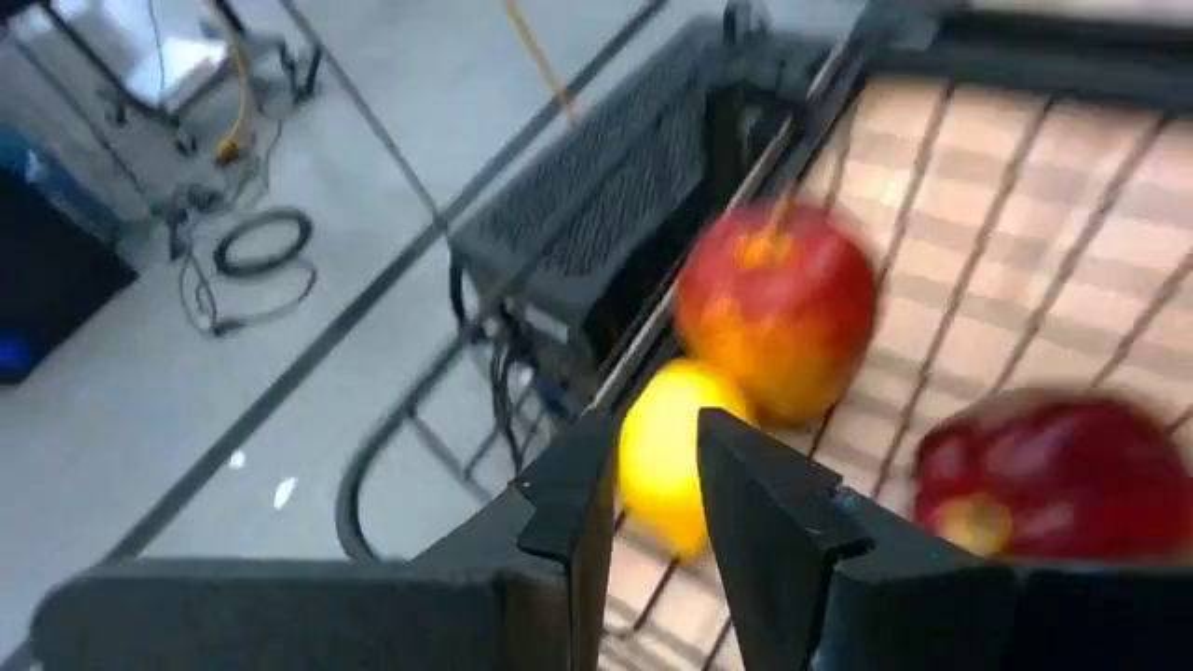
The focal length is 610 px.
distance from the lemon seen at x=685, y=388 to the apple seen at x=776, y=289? ~4.6 centimetres
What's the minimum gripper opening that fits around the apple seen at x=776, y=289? ~7.3 centimetres
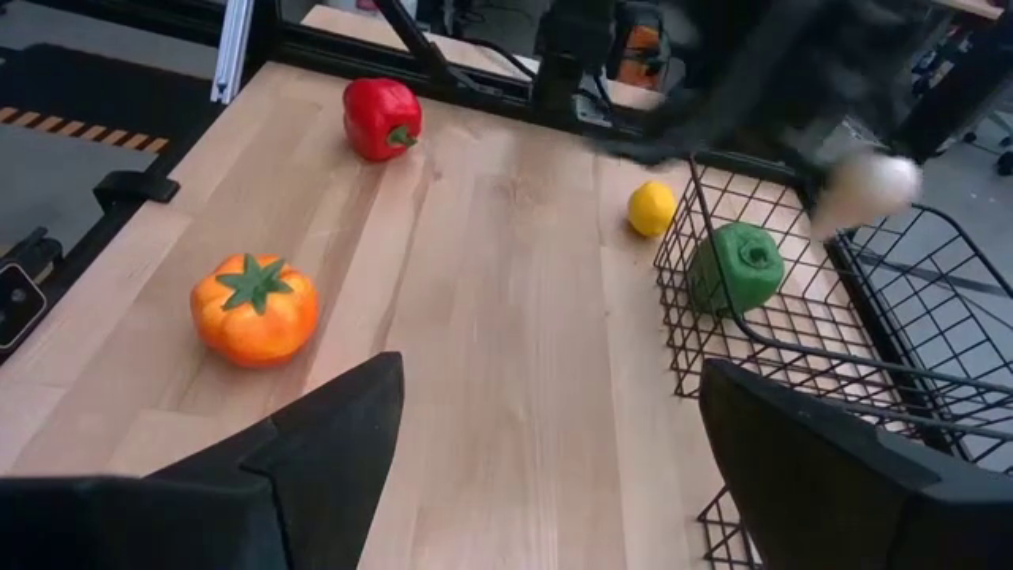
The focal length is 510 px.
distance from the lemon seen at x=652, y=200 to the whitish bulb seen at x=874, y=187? ~27.9 centimetres
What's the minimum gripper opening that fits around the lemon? ~4.9 centimetres
